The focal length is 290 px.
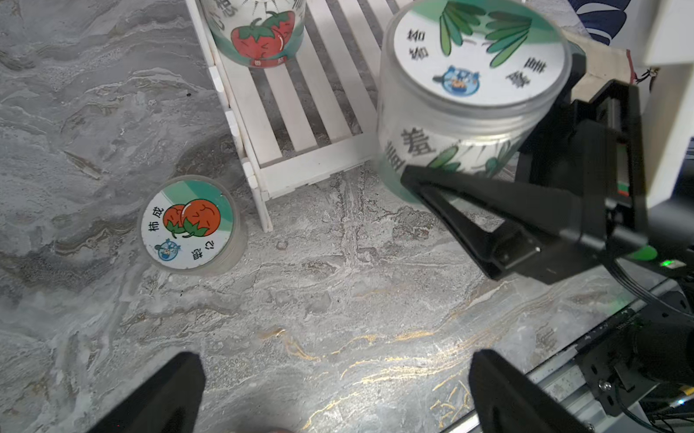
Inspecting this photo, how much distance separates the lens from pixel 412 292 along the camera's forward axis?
368 mm

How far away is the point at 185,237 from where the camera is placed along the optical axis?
0.821ft

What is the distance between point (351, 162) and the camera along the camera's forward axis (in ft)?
0.772

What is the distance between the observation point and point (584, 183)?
5.81 inches

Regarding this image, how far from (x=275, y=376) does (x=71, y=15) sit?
1.615 ft

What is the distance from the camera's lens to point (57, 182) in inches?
12.38

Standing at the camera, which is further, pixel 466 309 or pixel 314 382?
pixel 466 309

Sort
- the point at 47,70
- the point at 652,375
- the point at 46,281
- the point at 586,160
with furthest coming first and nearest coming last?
1. the point at 652,375
2. the point at 47,70
3. the point at 46,281
4. the point at 586,160

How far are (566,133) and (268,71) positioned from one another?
8.82 inches

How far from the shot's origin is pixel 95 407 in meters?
0.282

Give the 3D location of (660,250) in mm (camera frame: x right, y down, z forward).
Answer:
(147, 15, 143)

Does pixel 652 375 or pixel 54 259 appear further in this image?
pixel 652 375

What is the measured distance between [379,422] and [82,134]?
456 millimetres

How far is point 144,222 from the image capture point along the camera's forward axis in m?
0.246

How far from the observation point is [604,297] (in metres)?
0.417

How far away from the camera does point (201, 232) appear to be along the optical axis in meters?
0.254

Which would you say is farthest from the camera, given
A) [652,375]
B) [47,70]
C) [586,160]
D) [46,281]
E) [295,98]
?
[652,375]

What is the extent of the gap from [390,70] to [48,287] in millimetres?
384

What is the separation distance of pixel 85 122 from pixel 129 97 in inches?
2.18

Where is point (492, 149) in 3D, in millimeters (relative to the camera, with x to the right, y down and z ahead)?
(78, -34, 159)

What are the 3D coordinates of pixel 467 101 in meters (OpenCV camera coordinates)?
(0.059, -0.053, 0.144)

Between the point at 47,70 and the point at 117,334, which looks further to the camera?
the point at 47,70

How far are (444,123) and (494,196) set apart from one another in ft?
0.145
